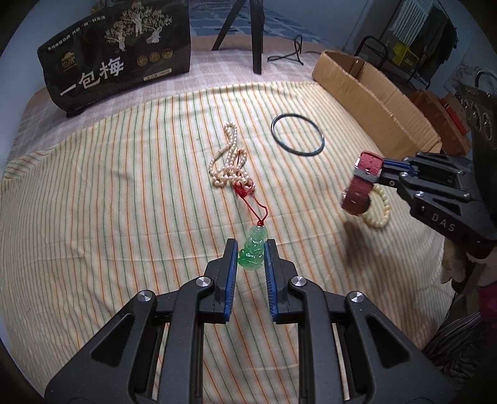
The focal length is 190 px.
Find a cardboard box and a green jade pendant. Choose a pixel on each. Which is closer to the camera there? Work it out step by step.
Cardboard box: at (397, 126), depth: about 19.3 cm
Green jade pendant: at (251, 258), depth: about 11.3 cm
Depths: 11.3 < 19.3
Closer to the camera: green jade pendant
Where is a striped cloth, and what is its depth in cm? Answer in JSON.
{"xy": [111, 213], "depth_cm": 14.5}
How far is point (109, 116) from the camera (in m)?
0.194
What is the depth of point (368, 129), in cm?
24.9
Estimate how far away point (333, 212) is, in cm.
18.6
